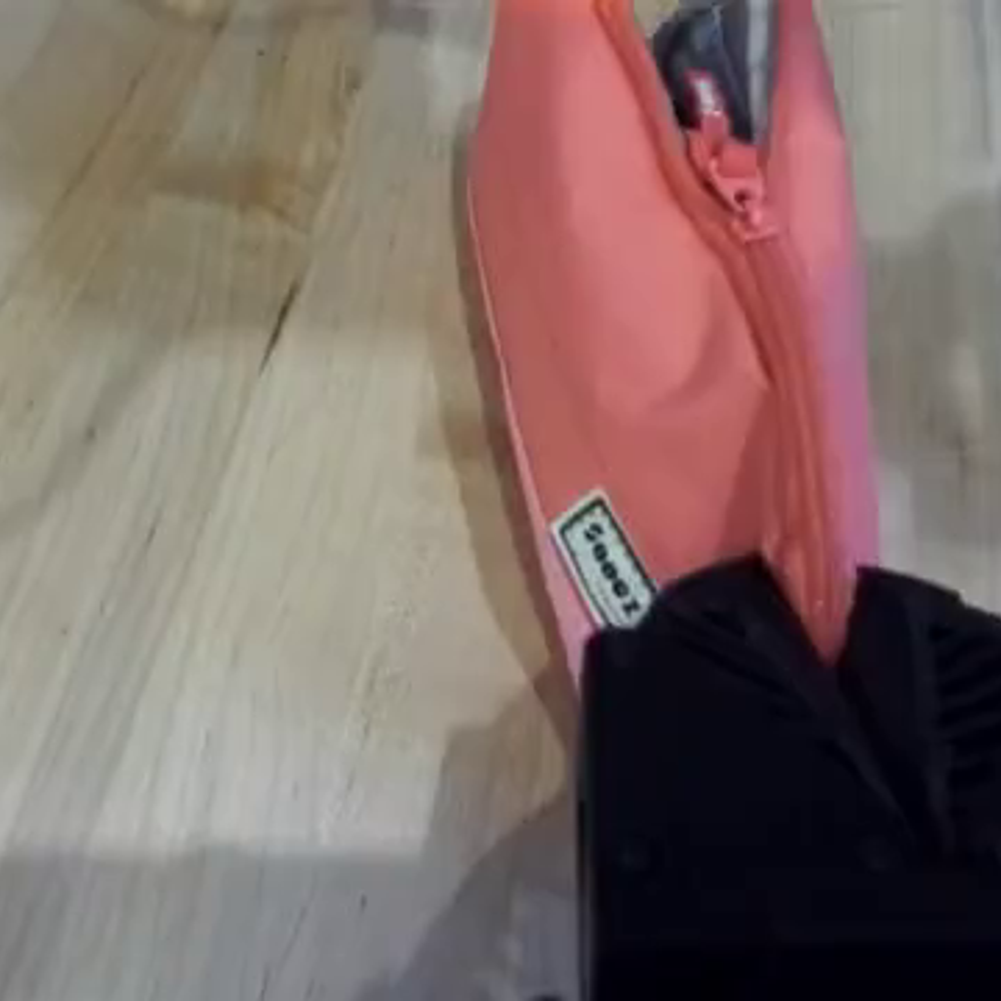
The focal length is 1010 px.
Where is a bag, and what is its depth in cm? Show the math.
Position in the image: (663, 221)
Edges: (494, 340), (863, 319)
Apparent size = sqrt((863 - 494)^2 + (340 - 319)^2) = 370 px
True size: about 7.9 cm
Depth = focal length * true size / apparent size = 1010 * 7.9 / 370 = 21.6 cm
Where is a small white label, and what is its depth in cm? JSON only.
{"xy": [601, 557], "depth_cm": 20.8}
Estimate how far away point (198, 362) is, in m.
0.271
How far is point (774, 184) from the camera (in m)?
0.207
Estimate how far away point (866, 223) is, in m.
0.354
